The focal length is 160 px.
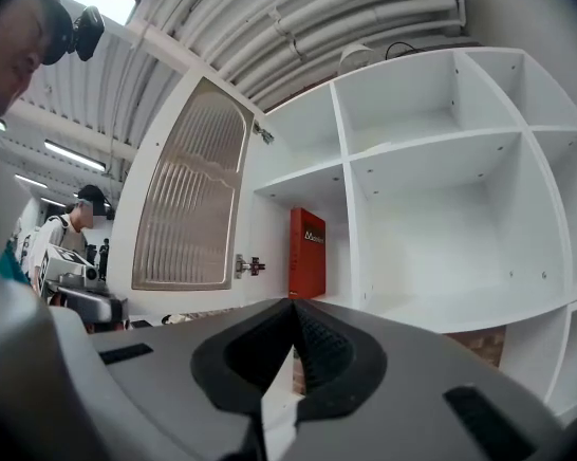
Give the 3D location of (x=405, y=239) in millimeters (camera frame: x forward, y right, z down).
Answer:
(398, 335, 29)

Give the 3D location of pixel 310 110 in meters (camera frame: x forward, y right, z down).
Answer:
(0.467, 0.074, -0.414)

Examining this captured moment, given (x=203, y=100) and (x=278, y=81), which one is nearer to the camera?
(x=203, y=100)

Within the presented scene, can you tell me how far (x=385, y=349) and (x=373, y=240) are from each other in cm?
46.8

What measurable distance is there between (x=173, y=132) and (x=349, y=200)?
0.40 metres

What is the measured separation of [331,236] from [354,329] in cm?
49.4

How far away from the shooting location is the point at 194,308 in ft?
0.95

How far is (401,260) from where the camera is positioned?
39.6cm

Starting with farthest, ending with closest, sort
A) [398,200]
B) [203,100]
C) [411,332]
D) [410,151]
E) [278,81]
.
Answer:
[278,81] → [398,200] → [203,100] → [410,151] → [411,332]

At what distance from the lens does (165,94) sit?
242 millimetres

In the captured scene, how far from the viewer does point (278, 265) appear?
0.50 m

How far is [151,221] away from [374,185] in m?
0.51

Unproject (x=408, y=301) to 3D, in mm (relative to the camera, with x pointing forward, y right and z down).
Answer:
(354, 323, 197)

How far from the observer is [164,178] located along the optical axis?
0.26 m

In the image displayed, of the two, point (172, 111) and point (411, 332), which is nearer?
point (411, 332)

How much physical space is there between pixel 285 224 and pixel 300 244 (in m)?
0.16

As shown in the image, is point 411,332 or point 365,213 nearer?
point 411,332

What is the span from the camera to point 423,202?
0.38m

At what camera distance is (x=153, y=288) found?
0.23 m

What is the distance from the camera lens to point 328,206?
549 mm

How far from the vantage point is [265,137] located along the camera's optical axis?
50.7 cm

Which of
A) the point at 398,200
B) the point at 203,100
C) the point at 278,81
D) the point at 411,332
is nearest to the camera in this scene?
the point at 411,332

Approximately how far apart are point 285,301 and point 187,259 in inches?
10.80
